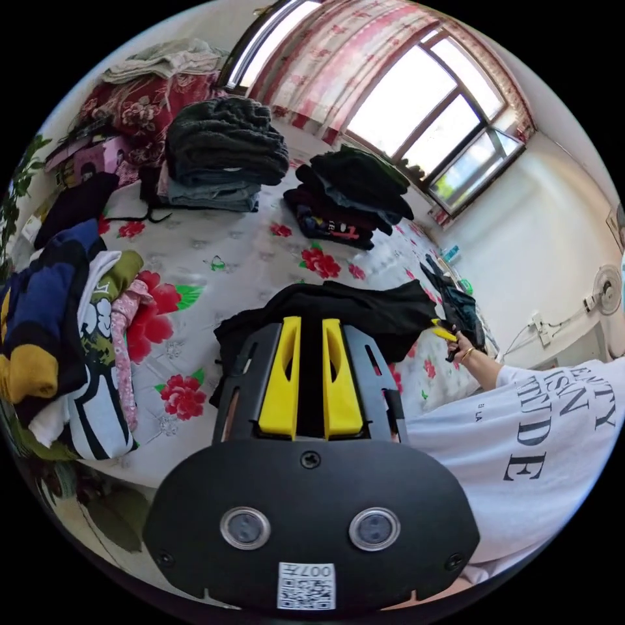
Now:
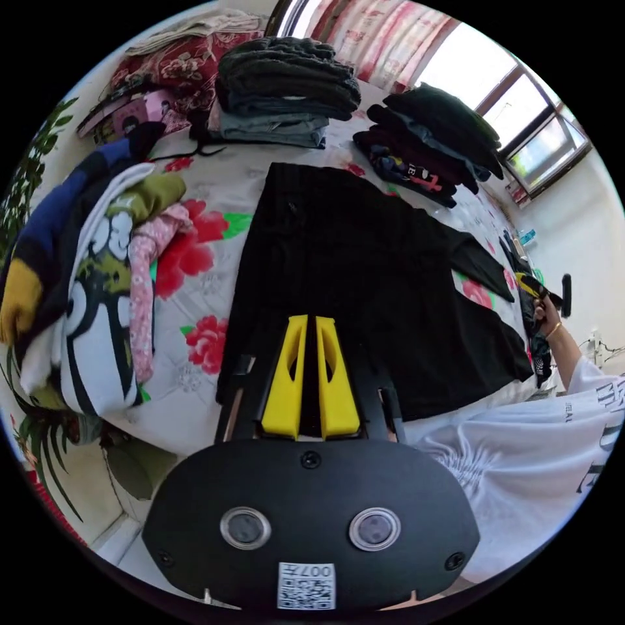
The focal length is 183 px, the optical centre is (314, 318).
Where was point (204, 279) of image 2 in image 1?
[168, 345]
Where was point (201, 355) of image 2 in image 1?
[174, 406]
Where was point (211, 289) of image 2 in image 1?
[175, 353]
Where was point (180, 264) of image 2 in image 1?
[145, 333]
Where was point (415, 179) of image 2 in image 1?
[335, 233]
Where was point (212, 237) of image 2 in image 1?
[169, 309]
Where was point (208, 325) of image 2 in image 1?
[176, 382]
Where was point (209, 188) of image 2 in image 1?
[161, 259]
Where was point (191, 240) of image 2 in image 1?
[152, 311]
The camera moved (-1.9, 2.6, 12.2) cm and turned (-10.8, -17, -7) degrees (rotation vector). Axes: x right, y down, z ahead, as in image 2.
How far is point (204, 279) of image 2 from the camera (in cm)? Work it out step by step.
Match in image 1: (168, 345)
Lens distortion: too large to triangulate
Estimated depth ≈ 29.1 cm
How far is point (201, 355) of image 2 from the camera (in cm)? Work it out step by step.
Match in image 1: (174, 406)
Lens distortion: too large to triangulate
Estimated depth ≈ 25.8 cm
